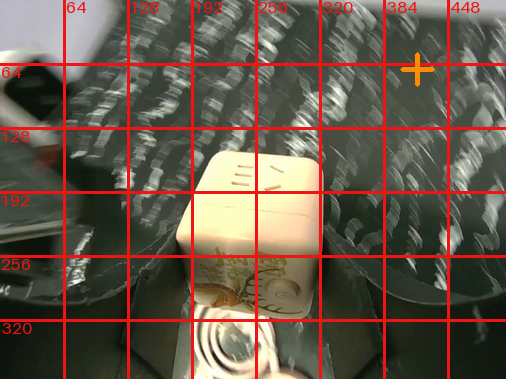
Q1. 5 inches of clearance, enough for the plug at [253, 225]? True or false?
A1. True.

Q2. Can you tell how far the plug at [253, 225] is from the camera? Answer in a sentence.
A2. The plug at [253, 225] appears at a camera distance of 4.5 inches.

